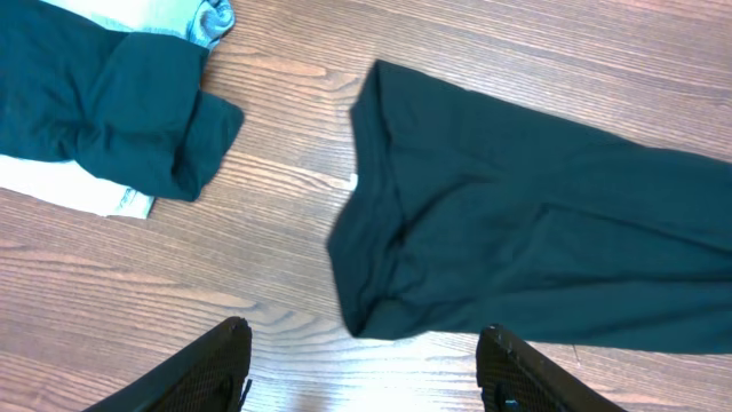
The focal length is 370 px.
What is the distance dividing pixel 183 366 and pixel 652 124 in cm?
55.9

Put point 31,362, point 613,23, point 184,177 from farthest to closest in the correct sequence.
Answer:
1. point 613,23
2. point 31,362
3. point 184,177

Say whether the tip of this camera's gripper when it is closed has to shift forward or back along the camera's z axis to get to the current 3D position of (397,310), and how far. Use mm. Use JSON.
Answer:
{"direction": "forward", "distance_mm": 332}

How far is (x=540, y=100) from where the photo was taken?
449mm

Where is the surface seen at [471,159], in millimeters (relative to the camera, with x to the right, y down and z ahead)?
(123, -56, 439)

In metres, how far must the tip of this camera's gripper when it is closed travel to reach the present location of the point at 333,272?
0.34

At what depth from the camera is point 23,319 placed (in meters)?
0.42

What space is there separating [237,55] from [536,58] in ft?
1.19

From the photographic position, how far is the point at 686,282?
441 mm

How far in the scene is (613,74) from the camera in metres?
0.45

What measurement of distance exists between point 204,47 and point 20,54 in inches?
6.95

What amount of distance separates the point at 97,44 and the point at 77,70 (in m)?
0.03

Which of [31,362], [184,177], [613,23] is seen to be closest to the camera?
[184,177]

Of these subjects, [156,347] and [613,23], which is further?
[613,23]

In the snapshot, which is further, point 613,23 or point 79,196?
point 613,23

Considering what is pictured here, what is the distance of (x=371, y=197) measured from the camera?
43.4cm

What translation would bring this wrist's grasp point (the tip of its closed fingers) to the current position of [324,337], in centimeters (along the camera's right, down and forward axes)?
(-4.9, 11.6, 33.1)

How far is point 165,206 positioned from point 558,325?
47.8 cm

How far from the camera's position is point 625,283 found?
43.8 centimetres

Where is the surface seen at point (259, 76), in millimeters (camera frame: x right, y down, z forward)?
(-128, -155, 439)

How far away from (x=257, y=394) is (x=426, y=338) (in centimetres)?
20.2

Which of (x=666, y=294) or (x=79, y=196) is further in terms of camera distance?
(x=666, y=294)

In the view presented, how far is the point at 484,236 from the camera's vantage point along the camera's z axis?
435 mm

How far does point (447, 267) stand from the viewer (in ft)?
1.42

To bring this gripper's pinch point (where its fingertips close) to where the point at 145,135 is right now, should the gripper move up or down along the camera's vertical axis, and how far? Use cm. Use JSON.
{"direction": "up", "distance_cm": 10.4}

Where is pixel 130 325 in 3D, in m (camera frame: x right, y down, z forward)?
(-0.270, 0.135, 0.420)

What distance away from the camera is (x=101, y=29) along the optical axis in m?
0.38
